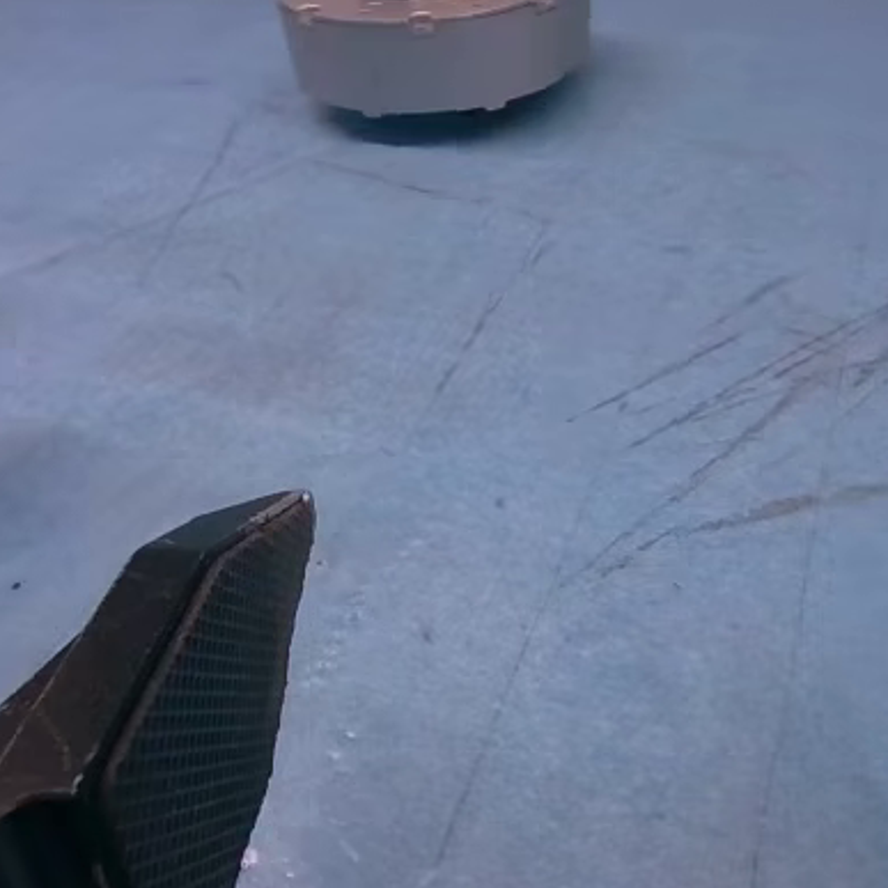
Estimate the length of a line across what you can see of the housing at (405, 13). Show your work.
True size: about 9.1 cm
Opposite edges: (284, 19), (589, 6)
Size in pixels = sqrt((589 - 284)^2 + (19 - 6)^2) = 305 px
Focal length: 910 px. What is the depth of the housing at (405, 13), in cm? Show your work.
Depth = focal length * true size / size in pixels = 910 * 9.1 / 305 = 27.2 cm
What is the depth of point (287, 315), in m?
0.210
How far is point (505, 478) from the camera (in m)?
0.168
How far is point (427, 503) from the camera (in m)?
0.164
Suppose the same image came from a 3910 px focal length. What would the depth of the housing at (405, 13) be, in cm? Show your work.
Depth = focal length * true size / size in pixels = 3910 * 9.1 / 305 = 116.7 cm
